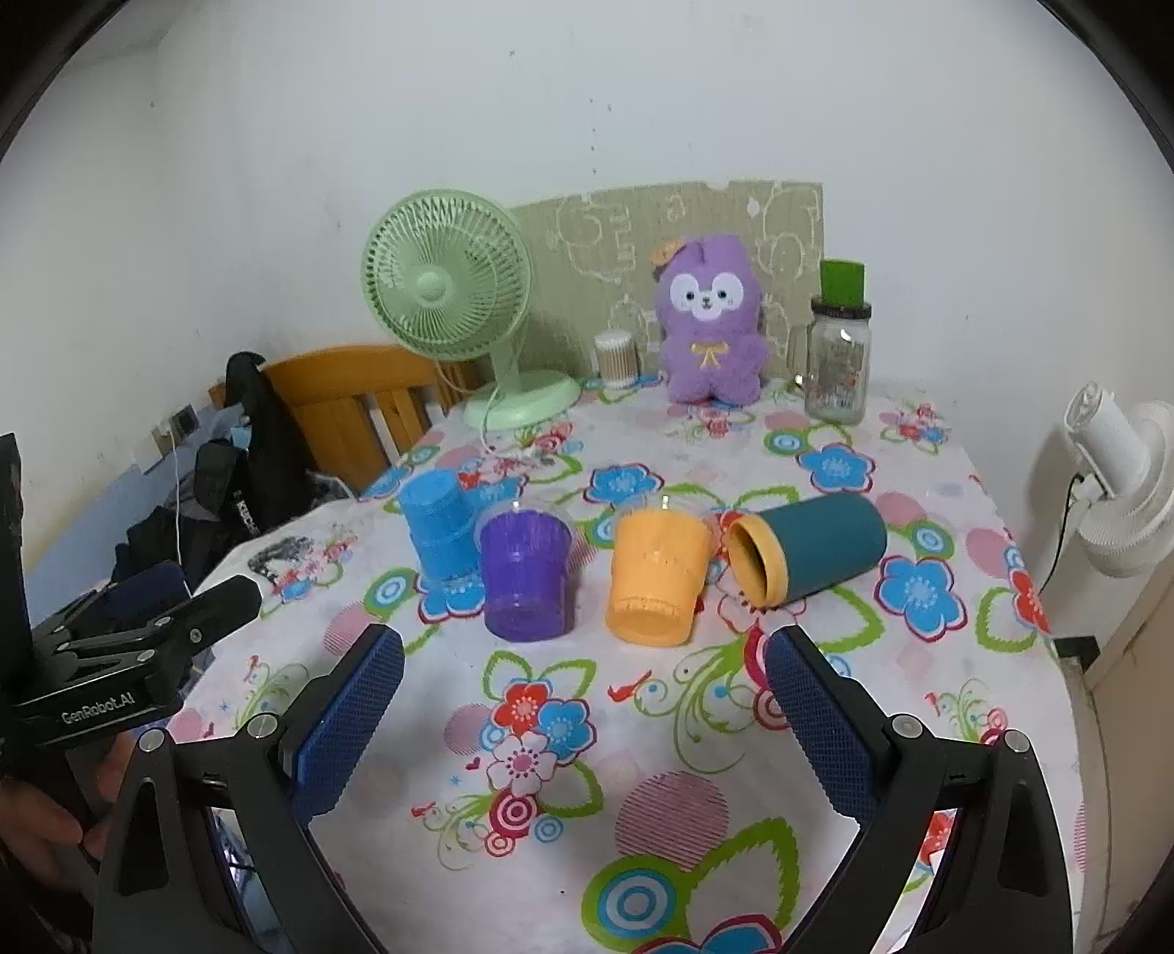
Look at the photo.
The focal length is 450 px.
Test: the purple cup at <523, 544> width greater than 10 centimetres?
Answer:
no
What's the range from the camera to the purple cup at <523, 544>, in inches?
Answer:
11.6
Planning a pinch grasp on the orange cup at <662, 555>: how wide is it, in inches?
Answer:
2.3
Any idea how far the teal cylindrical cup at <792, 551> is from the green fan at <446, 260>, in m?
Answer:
0.437
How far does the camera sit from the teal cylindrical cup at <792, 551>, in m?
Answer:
0.259
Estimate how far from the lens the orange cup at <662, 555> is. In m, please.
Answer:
0.269
